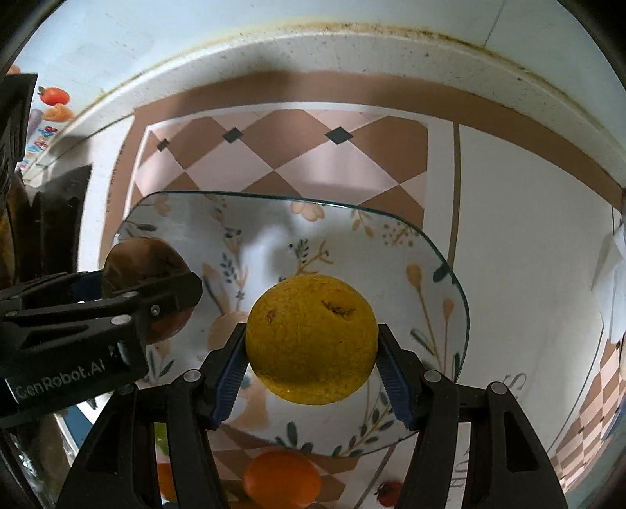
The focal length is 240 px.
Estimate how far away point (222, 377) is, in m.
0.072
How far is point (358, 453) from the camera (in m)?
0.122
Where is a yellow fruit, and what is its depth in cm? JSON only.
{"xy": [312, 339], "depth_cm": 8.0}
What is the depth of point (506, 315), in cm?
12.7
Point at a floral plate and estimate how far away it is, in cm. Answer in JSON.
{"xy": [395, 231], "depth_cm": 11.8}
